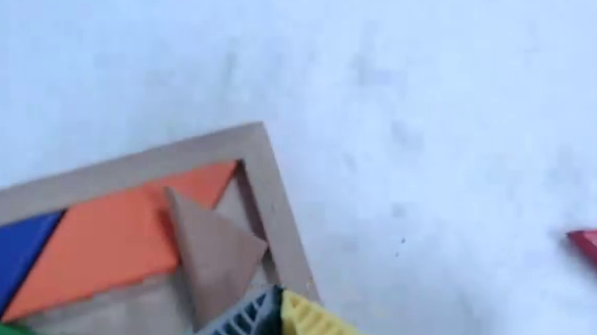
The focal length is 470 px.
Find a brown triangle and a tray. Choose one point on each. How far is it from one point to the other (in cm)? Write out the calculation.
Brown triangle: at (216, 254), depth ~ 14.3 cm
Tray: at (277, 213), depth ~ 14.9 cm
Gap across the image ~ 2.2 cm
Depth gap = 14.9 - 14.3 = 0.6 cm
Distance = sqrt(gap across the image**2 + depth gap**2) = sqrt(2.2**2 + 0.6**2) = 2.3 cm
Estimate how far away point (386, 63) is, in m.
0.166
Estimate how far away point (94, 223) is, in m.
0.137
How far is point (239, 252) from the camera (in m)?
0.147
